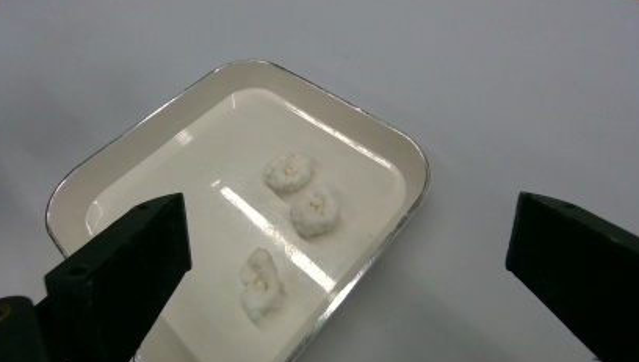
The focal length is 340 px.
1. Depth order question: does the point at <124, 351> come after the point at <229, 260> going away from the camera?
No.
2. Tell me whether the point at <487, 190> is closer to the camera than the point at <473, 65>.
Yes.
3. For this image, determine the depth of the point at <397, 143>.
About 17.4 centimeters.
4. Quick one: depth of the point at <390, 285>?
About 15.0 centimeters.
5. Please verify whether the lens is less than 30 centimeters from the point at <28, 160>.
Yes.
